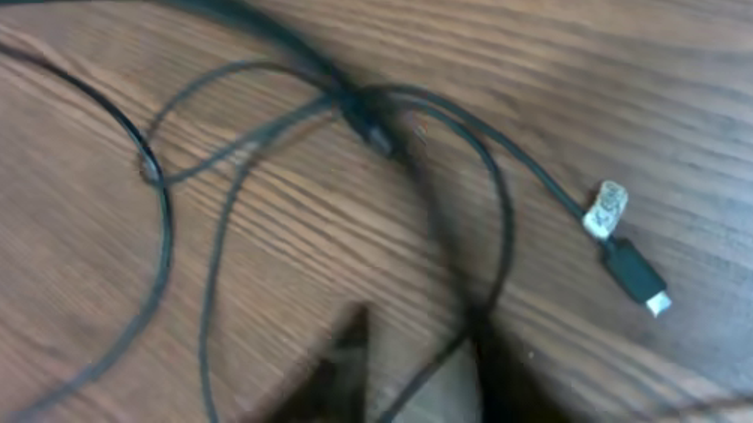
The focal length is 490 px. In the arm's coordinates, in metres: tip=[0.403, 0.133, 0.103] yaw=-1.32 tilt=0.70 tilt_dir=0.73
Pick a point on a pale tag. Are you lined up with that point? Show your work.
Pale tag: at (605, 207)
Going straight down, the gripper lands at: (523, 277)
Offset right in the image ≈ 0.032 m
Offset up in the image ≈ 0.027 m
Image right, in the arm's axes = (cos(yaw), sin(yaw)) = (cos(-1.32), sin(-1.32)) = (0.248, -0.969)
Image up, in the arm's axes = (-sin(yaw), cos(yaw)) = (0.969, 0.248)
Move = offset right × image right + offset up × image up = 0.032 × (0.248, -0.969) + 0.027 × (0.969, 0.248) = (0.034, -0.024) m
Goal = tip + move = (0.403, 0.133) + (0.034, -0.024) = (0.437, 0.109) m
Distance to move = √(0.034² + (-0.024)²) = 0.042 m
Lined up (within 0.02 m)? 0.042 ≥ 0.02, so no
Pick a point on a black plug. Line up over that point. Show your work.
Black plug: at (636, 281)
Going straight down, the gripper lands at: (523, 277)
Offset right in the image ≈ 0.041 m
Offset up in the image ≈ 0.001 m
Image right, in the arm's axes = (cos(yaw), sin(yaw)) = (cos(-1.32), sin(-1.32)) = (0.248, -0.969)
Image up, in the arm's axes = (-sin(yaw), cos(yaw)) = (0.969, 0.248)
Move = offset right × image right + offset up × image up = 0.041 × (0.248, -0.969) + 0.001 × (0.969, 0.248) = (0.011, -0.039) m
Goal = tip + move = (0.403, 0.133) + (0.011, -0.039) = (0.414, 0.094) m
Distance to move = √(0.011² + (-0.039)²) = 0.041 m
Lined up to begin with (within 0.02 m)? 0.041 ≥ 0.02, so no
